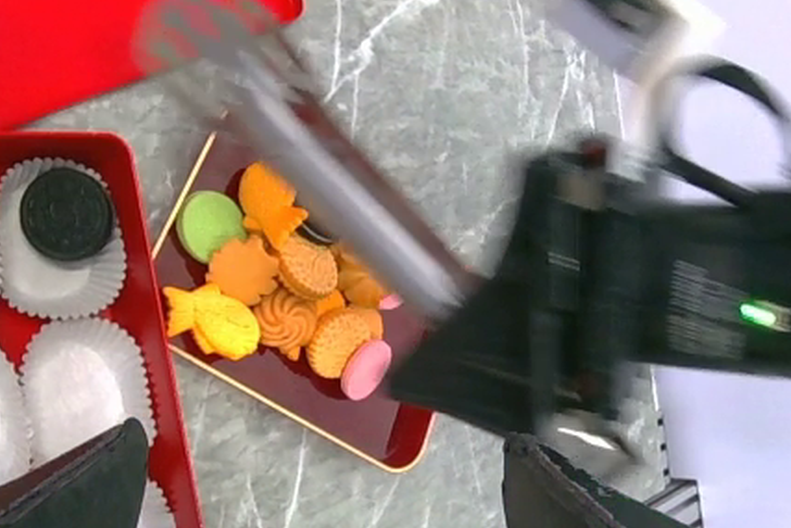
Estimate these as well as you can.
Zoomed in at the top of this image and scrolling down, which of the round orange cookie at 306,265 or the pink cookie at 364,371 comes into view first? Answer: the round orange cookie
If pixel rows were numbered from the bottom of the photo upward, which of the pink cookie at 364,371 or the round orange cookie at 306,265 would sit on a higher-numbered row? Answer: the round orange cookie
